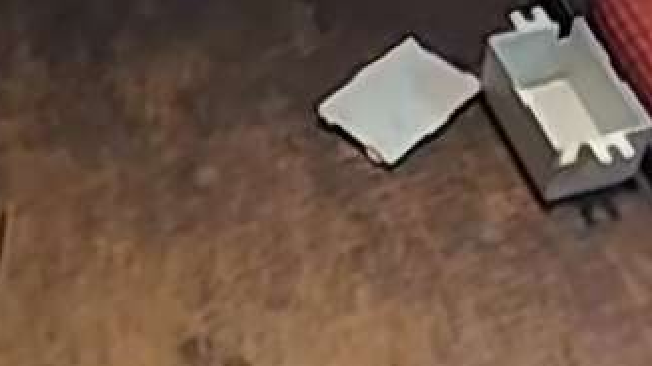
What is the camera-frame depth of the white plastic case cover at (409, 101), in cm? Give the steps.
Opposite edges: (370, 159), (471, 72)
Actual size parallel to the image plane ≈ 3.6 cm
Size in pixels = sqrt((471 - 370)^2 + (159 - 72)^2) = 133 px
Focal length ≈ 1470 px
Distance from the camera = focal length * actual size / size in pixels = 1470 * 3.6 / 133 = 39.8 cm
